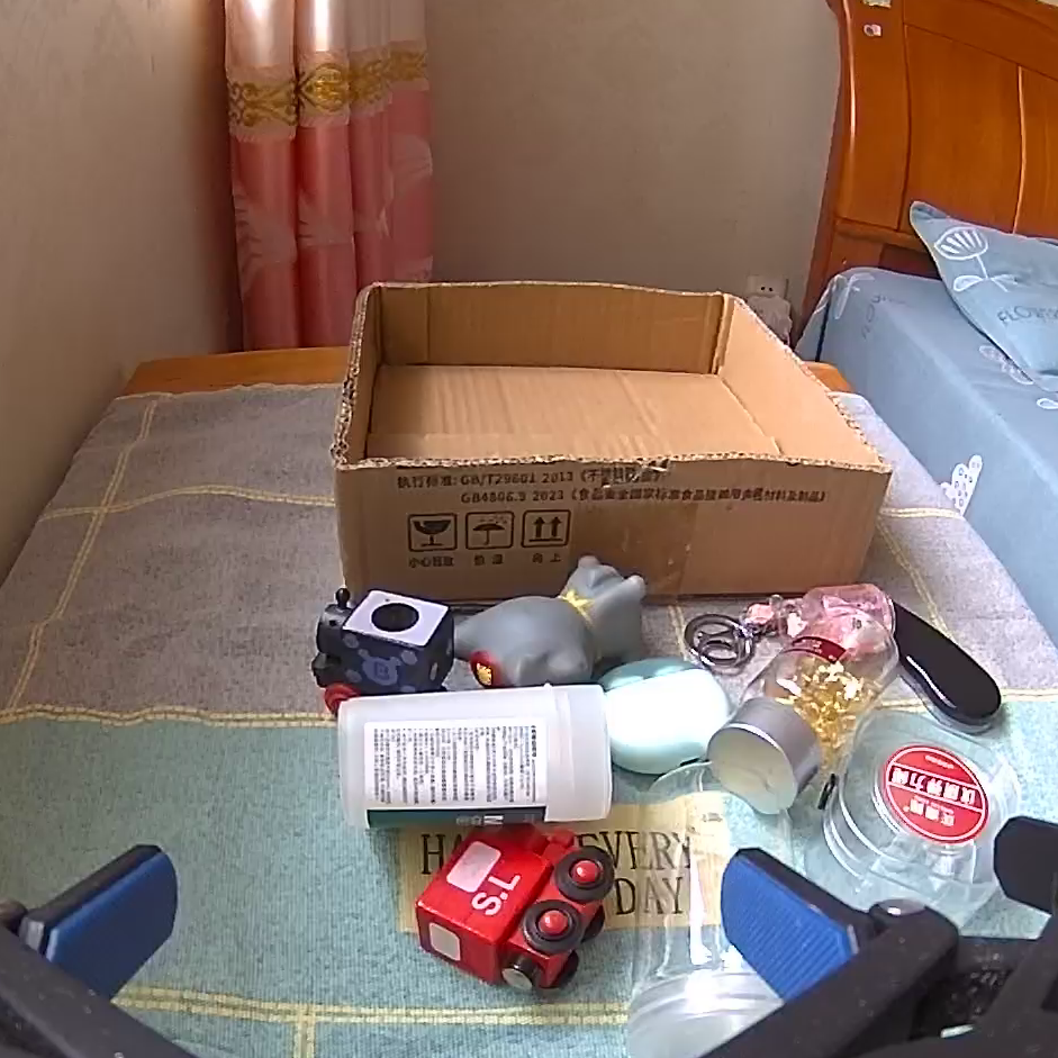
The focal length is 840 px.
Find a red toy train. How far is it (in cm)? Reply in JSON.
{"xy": [513, 909], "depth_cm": 24.4}
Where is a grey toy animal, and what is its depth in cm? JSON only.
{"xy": [525, 639], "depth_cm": 31.4}
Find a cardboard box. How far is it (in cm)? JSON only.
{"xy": [518, 431], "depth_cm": 47.8}
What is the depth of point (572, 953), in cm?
24.8
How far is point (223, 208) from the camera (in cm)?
80.1
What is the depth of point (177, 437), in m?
0.49
